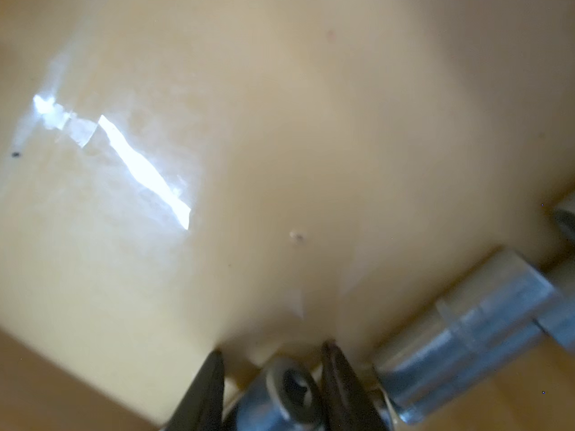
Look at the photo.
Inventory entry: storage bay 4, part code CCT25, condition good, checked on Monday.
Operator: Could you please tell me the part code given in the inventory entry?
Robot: The part code is CCT25.
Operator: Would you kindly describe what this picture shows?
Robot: A close-up view shows a glossy beige surface with silvery metal cylinders along the lower right and a pair of dark gripper fingers at the bottom edge.
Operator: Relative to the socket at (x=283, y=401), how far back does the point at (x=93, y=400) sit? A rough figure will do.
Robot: 23mm
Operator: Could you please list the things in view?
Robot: Metal cylindrical pieces, dark gripper fingers, shiny beige surface
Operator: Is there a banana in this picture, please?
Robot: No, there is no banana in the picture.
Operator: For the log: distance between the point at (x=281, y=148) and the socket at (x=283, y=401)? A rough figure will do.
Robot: 59mm
